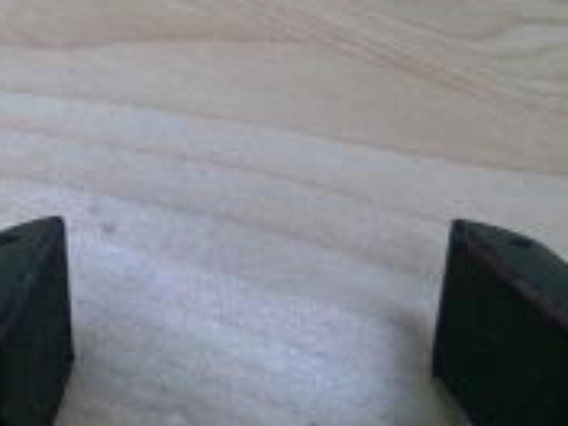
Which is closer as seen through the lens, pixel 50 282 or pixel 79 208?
pixel 50 282

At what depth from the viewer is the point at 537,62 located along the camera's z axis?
0.501 feet

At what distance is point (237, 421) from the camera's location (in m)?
0.11

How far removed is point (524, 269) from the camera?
3.31 inches

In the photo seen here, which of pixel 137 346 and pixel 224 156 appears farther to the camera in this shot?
pixel 224 156

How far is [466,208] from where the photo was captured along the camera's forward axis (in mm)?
132

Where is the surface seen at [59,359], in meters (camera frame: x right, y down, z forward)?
(-0.030, 0.020, 0.091)

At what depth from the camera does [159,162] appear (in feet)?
0.42

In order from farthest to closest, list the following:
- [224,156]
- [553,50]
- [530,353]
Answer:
1. [553,50]
2. [224,156]
3. [530,353]

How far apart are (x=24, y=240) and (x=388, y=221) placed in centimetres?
6.6

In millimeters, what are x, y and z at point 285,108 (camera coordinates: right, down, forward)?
(0, -20, 139)

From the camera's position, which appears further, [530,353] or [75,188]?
[75,188]

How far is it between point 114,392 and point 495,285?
5.8 cm

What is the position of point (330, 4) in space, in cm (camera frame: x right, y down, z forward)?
(0.9, -4.5, 15.6)

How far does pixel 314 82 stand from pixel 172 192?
3.8 centimetres

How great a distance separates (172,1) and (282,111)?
0.04 metres

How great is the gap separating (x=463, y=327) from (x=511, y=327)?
11 millimetres

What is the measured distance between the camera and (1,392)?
0.212 ft

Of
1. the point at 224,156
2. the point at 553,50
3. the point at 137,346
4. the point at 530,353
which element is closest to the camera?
the point at 530,353

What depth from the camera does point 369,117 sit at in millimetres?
140

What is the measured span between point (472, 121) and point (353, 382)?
60 millimetres

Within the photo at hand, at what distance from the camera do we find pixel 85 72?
138 millimetres

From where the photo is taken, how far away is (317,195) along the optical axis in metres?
0.13
